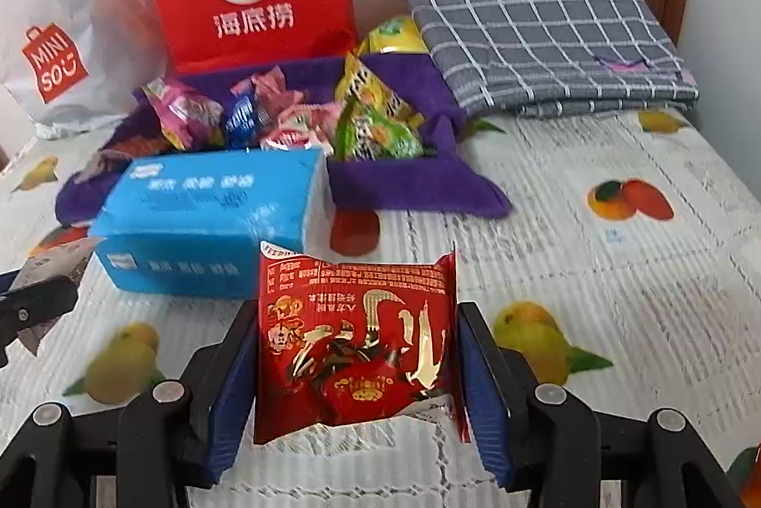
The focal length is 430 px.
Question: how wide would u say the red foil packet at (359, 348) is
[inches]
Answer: 1.8

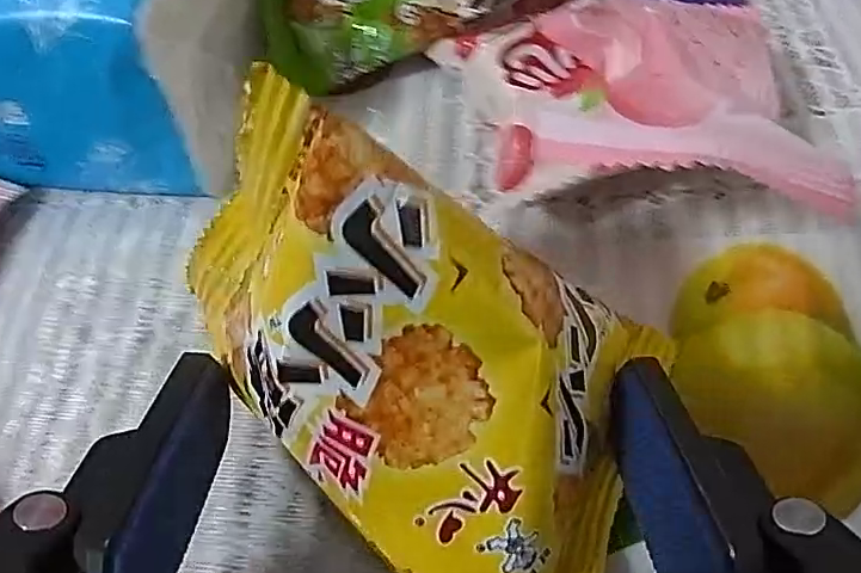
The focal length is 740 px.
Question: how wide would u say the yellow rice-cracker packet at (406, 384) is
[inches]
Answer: 1.6

